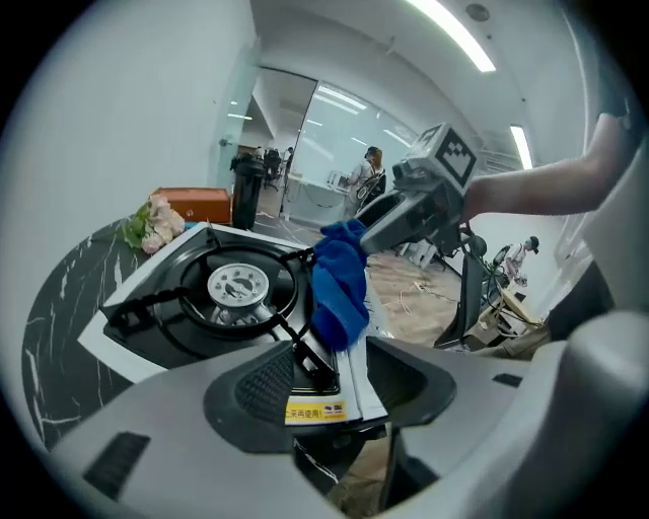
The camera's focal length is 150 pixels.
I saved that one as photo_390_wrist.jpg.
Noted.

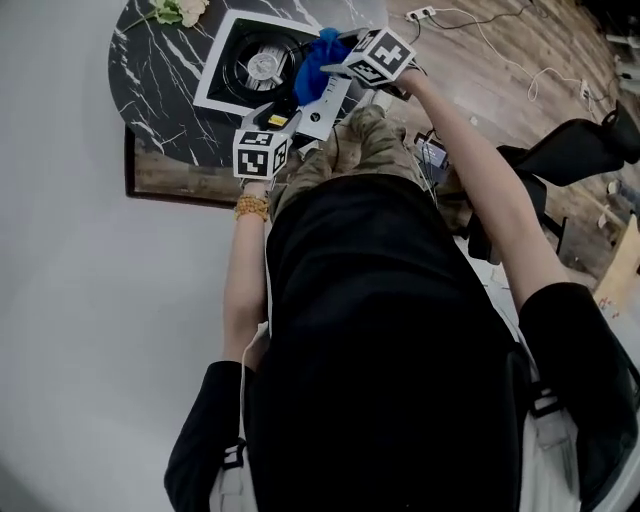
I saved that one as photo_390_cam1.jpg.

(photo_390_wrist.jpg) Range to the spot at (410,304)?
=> 174 cm
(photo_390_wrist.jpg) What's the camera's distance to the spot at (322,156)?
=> 230 cm
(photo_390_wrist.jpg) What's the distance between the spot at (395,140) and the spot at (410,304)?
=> 294 cm
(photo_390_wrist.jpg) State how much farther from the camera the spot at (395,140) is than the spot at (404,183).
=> 216 cm
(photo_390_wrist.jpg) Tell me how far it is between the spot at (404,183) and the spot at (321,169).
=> 268 cm
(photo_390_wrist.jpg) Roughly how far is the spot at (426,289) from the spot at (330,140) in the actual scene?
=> 292 cm
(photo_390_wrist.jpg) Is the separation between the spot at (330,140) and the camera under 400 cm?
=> Yes
